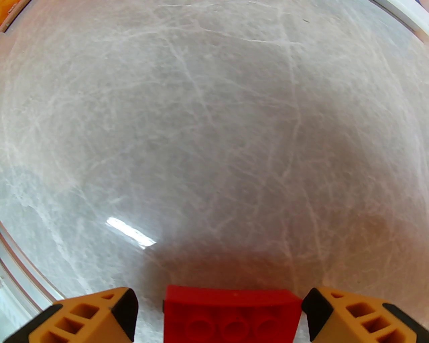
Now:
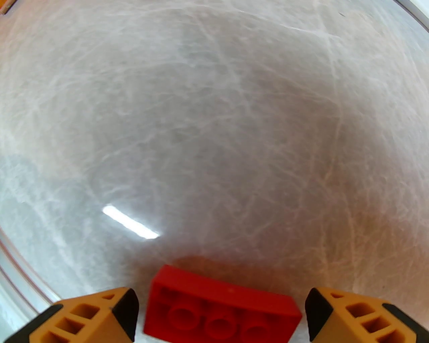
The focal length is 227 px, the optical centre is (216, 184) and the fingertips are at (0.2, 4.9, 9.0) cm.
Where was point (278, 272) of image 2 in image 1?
[243, 264]
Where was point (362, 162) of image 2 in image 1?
[323, 159]
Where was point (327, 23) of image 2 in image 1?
[289, 31]
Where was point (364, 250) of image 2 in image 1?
[331, 244]
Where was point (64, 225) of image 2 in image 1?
[61, 225]
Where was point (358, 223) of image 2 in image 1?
[322, 217]
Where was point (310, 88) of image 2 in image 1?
[268, 95]
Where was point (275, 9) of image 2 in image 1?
[239, 24]
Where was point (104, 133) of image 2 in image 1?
[93, 145]
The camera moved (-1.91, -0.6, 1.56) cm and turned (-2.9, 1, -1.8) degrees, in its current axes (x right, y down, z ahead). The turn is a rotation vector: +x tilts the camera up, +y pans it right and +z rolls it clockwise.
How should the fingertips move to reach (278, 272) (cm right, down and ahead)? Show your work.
Match in image 1: (243, 264)
Lens distortion: too large to triangulate
Estimated depth ≈ 10.0 cm
Right of the camera ≈ 3.0 cm
Down from the camera ≈ 4.3 cm
From the fingertips = (right, down, depth) - fingertips = (3.0, 4.3, 10.0) - (0.2, 4.9, 9.0) = (2.8, -0.6, 1.0) cm
If I closed now, would that point be between the fingertips? maybe
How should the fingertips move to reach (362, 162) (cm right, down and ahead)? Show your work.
Match in image 1: (323, 159)
Lens distortion: too large to triangulate
Estimated depth ≈ 9.9 cm
Right of the camera ≈ 7.6 cm
Down from the camera ≈ -1.1 cm
From the fingertips = (right, down, depth) - fingertips = (7.6, -1.1, 9.9) - (0.2, 4.9, 9.0) = (7.4, -6.0, 0.9) cm
If I closed now, would that point be between the fingertips? no
